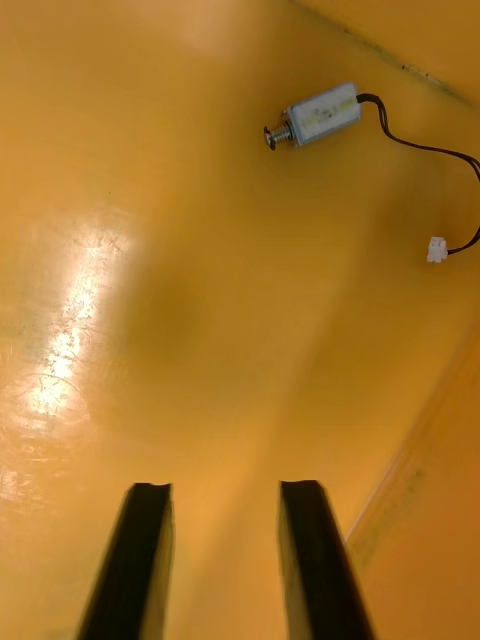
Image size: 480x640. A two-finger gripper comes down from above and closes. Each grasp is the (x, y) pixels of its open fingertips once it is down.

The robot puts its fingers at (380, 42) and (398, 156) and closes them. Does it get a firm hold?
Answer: No

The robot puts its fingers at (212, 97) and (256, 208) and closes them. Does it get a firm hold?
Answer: No

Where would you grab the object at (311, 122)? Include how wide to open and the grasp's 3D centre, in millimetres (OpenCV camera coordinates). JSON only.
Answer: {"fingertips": [[297, 59], [335, 172]], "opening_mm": 34, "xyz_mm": [26, -58, 118]}

